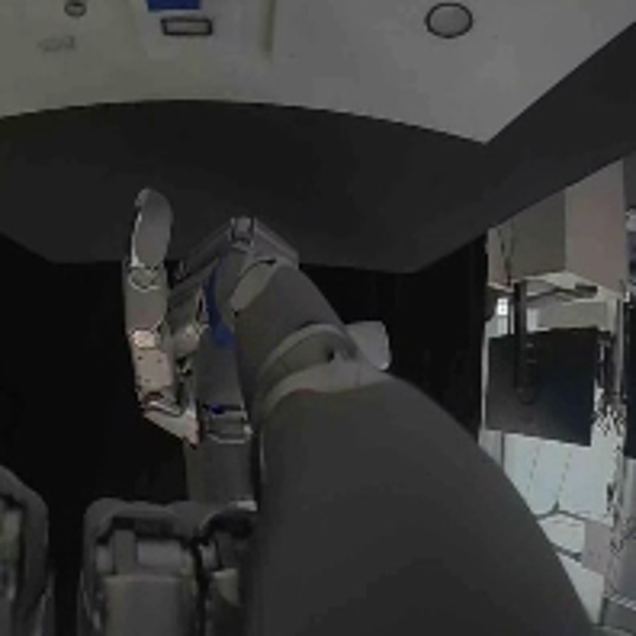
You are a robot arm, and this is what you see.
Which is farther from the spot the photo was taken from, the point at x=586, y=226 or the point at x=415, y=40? The point at x=586, y=226.
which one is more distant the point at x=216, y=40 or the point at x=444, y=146 The point at x=444, y=146.
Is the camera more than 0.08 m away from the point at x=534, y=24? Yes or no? Yes.
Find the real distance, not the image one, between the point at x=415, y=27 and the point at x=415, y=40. 0.009 m.
